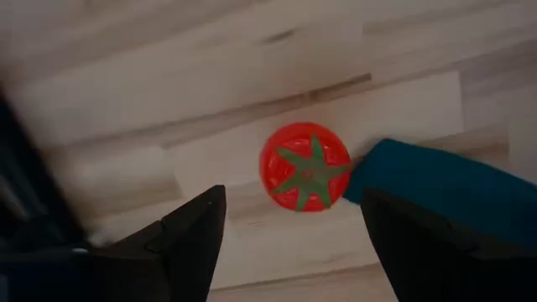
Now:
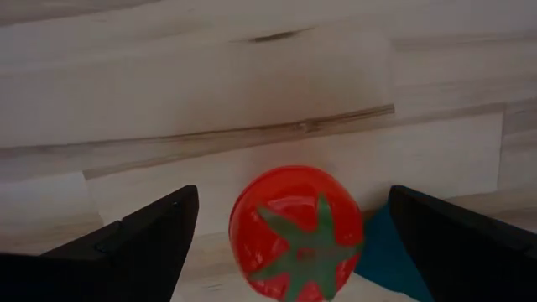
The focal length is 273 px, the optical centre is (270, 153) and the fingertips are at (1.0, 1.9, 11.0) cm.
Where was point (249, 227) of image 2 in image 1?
[269, 161]
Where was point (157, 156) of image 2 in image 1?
[211, 128]
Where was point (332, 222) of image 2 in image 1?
[322, 152]
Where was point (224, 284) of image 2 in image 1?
[262, 221]
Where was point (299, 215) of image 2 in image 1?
[301, 150]
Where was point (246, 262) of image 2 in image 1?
[270, 185]
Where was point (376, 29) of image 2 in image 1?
[349, 20]
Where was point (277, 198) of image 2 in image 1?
[286, 141]
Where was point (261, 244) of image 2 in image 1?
[277, 171]
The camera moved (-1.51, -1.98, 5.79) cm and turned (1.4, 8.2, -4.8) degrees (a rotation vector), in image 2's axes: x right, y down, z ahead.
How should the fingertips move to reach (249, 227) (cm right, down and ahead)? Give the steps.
In image 1: (269, 161)
Lens distortion: small
Corrected for the turn = (269, 161) rotated by (-1.4, -8.2, 4.8) degrees = (229, 166)
Shift in y = 166 - 227 = -61 px
Pixels from centre = 166 - 153 = 13 px
Depth = (focal length * move down - pixels from centre * move ahead) / shift = (273 * (-1.98) - 13 * 5.79) / (-61) = (-540.54 - 75.27) / (-61) = -615.81 / (-61) = 10.1 cm
Right of the camera = (x - centre x) * depth / focal length = (249 - 270) * 10.1 / 273 = -0.8 cm
Down from the camera = (y - centre y) * depth / focal length = (227 - 153) * 10.1 / 273 = 2.7 cm
From the fingertips = (right, down, depth) - fingertips = (-0.8, 2.7, 10.1) - (1.0, 1.9, 11.0) = (-1.8, 0.8, -0.9) cm
If I closed now, would that point be between the fingertips? yes
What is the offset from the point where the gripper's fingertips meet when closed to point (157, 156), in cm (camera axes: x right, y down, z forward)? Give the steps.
In image 1: (211, 128)
Lens distortion: small
Corrected for the turn = (211, 128) rotated by (-1.4, -8.2, 4.8) degrees = (171, 127)
Shift in y = 127 - 156 = -29 px
Pixels from centre = 127 - 153 = -26 px
Depth = (focal length * move down - pixels from centre * move ahead) / shift = (273 * (-1.98) - (-26) * 5.79) / (-29) = (-540.54 - (-150.54)) / (-29) = -390 / (-29) = 13.4 cm
Right of the camera = (x - centre x) * depth / focal length = (157 - 270) * 13.4 / 273 = -5.5 cm
Down from the camera = (y - centre y) * depth / focal length = (156 - 153) * 13.4 / 273 = 0.1 cm
From the fingertips = (right, down, depth) - fingertips = (-5.5, 0.1, 13.4) - (1.0, 1.9, 11.0) = (-6.5, -1.8, 2.4) cm
If I closed now, would that point be between the fingertips? no
